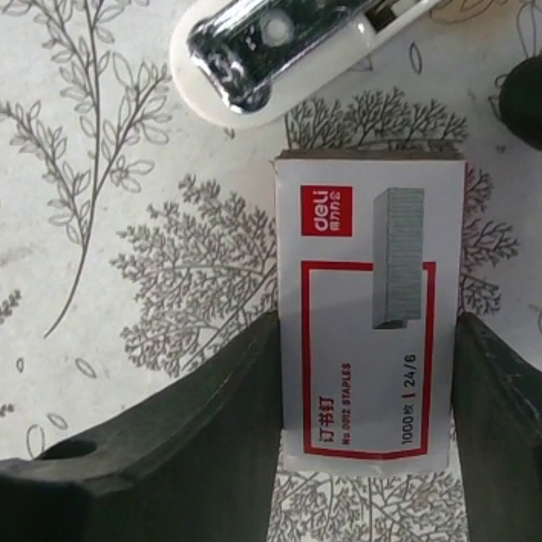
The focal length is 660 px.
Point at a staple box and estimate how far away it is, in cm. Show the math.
Location: (369, 259)
Opposite edges: (369, 150), (369, 475)
Apparent span = 475 − 150 = 325 px
Real span ≈ 6.8 cm
Depth = focal length × real span ÷ apparent span = 660 × 6.8 ÷ 325 = 13.8 cm
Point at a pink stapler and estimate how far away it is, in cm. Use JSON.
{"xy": [328, 9], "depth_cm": 11.9}
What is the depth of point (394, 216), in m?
0.128
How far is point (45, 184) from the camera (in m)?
0.141
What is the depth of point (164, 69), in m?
0.136
